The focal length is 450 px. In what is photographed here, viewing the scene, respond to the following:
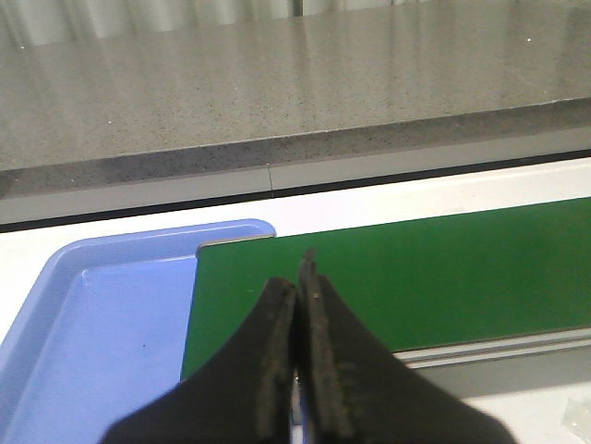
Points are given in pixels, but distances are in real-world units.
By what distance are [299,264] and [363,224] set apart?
173mm

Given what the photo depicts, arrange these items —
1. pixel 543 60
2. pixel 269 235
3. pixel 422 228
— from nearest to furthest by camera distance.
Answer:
pixel 422 228 → pixel 269 235 → pixel 543 60

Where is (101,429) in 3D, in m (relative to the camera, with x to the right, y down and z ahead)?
(-0.160, 0.187, 0.374)

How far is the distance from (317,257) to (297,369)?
32.2cm

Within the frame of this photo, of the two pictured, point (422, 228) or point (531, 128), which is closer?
point (422, 228)

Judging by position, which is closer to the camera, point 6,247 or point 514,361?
point 514,361

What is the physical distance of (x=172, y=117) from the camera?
669mm

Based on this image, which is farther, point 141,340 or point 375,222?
point 375,222

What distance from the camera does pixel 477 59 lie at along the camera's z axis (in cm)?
73.2

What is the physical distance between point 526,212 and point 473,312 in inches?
5.77

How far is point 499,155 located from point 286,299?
61.1cm

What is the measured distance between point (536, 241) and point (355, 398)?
404mm

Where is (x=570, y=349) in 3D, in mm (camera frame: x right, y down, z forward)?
(209, 112, 348)

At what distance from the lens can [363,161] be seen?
0.622 meters

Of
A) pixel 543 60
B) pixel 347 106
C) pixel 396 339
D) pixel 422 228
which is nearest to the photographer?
pixel 396 339

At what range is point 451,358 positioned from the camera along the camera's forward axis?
34.2 centimetres

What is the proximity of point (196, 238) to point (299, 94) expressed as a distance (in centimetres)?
28.8

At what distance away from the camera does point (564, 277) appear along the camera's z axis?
374 millimetres

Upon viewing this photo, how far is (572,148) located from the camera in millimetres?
641

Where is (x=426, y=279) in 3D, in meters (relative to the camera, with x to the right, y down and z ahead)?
(0.111, 0.067, 0.389)

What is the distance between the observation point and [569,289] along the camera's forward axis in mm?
364

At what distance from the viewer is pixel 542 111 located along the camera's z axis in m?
0.591

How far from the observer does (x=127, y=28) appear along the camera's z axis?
1.120 meters
